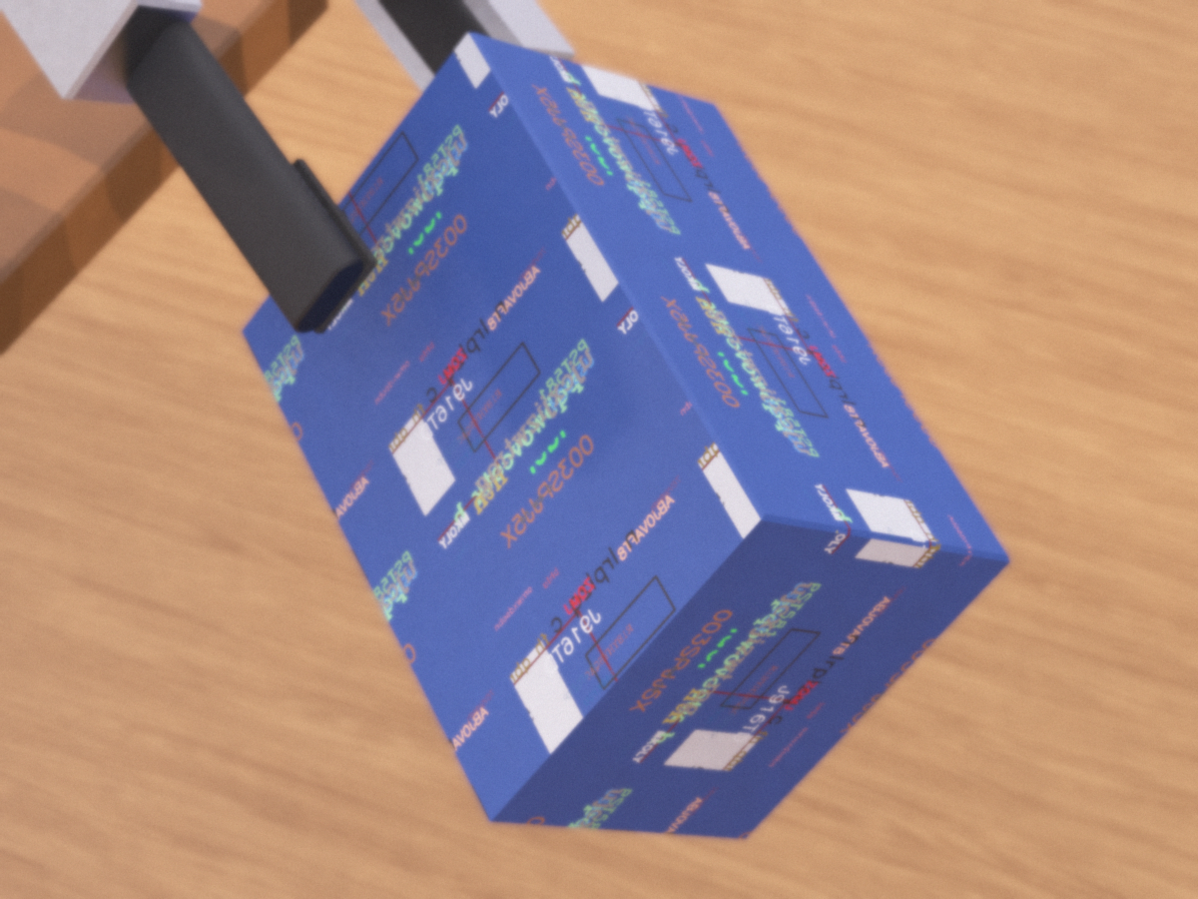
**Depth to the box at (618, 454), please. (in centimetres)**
56.4

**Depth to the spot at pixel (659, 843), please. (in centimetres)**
166.8

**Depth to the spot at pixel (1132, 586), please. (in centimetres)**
181.5

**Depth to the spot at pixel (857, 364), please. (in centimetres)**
60.3

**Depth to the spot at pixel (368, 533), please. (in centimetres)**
60.7

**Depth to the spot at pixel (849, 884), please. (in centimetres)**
165.0

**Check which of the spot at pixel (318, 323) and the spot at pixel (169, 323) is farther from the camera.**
spot at pixel (169, 323)

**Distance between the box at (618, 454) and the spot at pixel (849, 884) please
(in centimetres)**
111.3

